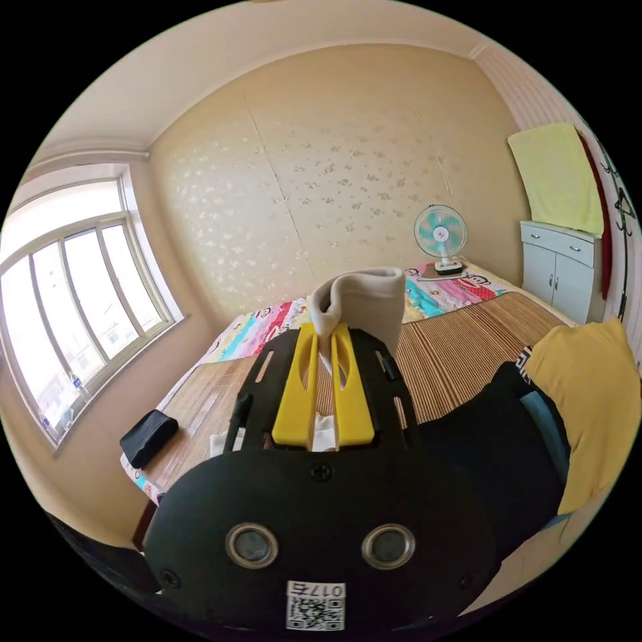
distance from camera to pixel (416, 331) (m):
1.0
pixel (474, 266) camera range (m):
1.3
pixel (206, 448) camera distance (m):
0.7
